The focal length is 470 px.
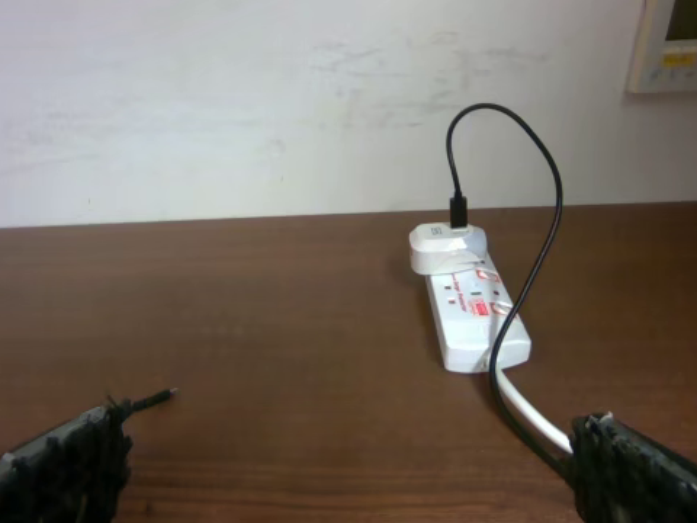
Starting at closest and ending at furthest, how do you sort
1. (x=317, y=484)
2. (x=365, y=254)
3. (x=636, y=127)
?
(x=317, y=484) → (x=365, y=254) → (x=636, y=127)

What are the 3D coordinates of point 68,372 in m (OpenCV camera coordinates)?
(-0.225, 0.090, 0.380)

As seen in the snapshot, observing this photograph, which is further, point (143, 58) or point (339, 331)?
point (143, 58)

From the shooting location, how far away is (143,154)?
1.958 ft

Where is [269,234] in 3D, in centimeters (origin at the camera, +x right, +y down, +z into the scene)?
(-9.8, -3.3, 58.6)

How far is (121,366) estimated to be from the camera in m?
0.381

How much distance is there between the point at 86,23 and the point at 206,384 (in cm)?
43.7

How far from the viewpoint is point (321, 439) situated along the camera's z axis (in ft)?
1.008

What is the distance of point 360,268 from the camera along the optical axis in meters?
0.500

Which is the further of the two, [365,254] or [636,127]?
[636,127]

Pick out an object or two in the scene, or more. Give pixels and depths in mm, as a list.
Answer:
- white socket [475, 311]: 374 mm

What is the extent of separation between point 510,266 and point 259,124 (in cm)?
33.8

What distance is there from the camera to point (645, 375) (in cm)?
34.2

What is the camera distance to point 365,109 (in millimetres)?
564

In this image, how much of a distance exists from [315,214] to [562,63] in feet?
1.134

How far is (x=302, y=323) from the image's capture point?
419mm

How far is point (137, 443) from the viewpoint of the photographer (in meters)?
0.312

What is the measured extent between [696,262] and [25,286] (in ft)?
2.317
